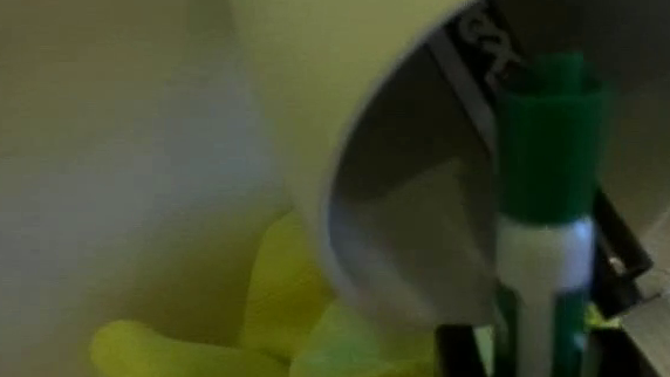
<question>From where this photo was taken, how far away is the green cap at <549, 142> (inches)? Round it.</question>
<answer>5 inches</answer>
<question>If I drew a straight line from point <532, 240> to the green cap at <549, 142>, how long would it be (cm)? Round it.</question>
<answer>2 centimeters</answer>
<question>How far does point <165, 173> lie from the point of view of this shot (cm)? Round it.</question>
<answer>26 centimeters</answer>
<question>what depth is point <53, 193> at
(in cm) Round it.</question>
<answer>25 centimeters</answer>
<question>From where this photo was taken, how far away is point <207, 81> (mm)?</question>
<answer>242 millimeters</answer>
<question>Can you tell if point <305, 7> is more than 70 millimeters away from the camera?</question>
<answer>Yes</answer>
